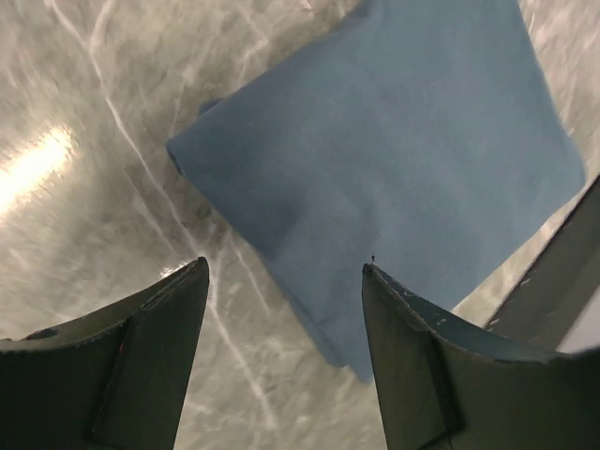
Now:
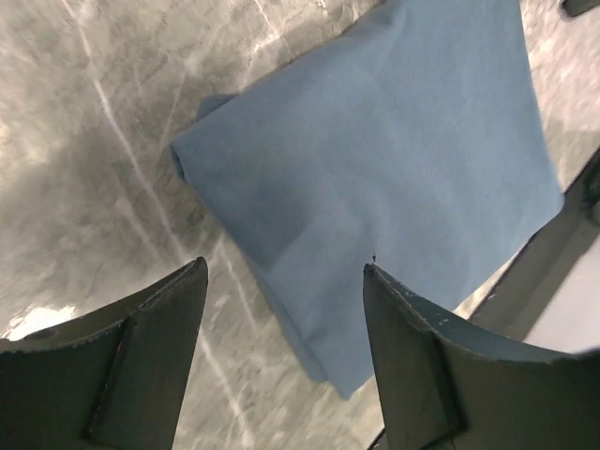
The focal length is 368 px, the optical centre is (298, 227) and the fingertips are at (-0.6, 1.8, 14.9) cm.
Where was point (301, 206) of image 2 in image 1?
[297, 196]
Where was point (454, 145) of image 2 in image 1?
[450, 127]
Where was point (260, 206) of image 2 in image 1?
[255, 196]
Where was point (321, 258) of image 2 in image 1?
[323, 246]
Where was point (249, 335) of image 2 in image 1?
[264, 321]
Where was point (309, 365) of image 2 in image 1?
[326, 351]
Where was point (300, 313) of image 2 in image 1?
[310, 300]
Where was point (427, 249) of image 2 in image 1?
[433, 231]
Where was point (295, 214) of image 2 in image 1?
[293, 203]
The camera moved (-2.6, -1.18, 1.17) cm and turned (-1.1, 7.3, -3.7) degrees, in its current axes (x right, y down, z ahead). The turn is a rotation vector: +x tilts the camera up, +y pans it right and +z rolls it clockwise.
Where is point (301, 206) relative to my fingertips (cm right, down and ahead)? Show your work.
In image 1: (297, 196)
Lens distortion: small
Corrected for the turn = (297, 196) rotated by (1.1, -7.3, 3.7) degrees = (252, 187)
Shift in x = 252 - 301 = -49 px
Pixels from centre = 252 - 298 = -46 px
Depth = (focal length · move right - pixels from centre · move ahead) / shift = (368 · (-2.6) - (-46) · 1.17) / (-49) = (-956.8 - (-53.82)) / (-49) = -902.98 / (-49) = 18.4 cm
Right of the camera = (x - centre x) · depth / focal length = (301 - 298) · 18.4 / 368 = 0.1 cm
Down from the camera = (y - centre y) · depth / focal length = (206 - 227) · 18.4 / 368 = -1.1 cm
Offset = (right, down, depth) - fingertips = (0.1, -1.1, 18.4) - (-0.6, 1.8, 14.9) = (0.7, -2.9, 3.5) cm
Would closing now pinch that exact spot? no
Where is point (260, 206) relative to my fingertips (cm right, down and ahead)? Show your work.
In image 1: (255, 196)
Lens distortion: small
Corrected for the turn = (255, 196) rotated by (1.1, -7.3, 3.7) degrees = (209, 184)
Shift in x = 209 - 260 = -51 px
Pixels from centre = 209 - 298 = -89 px
Depth = (focal length · move right - pixels from centre · move ahead) / shift = (368 · (-2.6) - (-89) · 1.17) / (-51) = (-956.8 - (-104.13)) / (-51) = -852.67 / (-51) = 16.7 cm
Right of the camera = (x - centre x) · depth / focal length = (260 - 298) · 16.7 / 368 = -1.7 cm
Down from the camera = (y - centre y) · depth / focal length = (206 - 227) · 16.7 / 368 = -1.0 cm
Offset = (right, down, depth) - fingertips = (-1.7, -1.0, 16.7) - (-0.6, 1.8, 14.9) = (-1.1, -2.8, 1.8) cm
Would closing now pinch that exact spot? no
